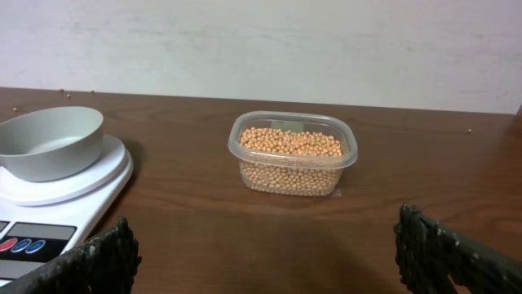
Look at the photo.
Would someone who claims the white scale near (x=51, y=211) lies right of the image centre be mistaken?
yes

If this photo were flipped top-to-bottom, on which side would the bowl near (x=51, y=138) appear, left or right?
left

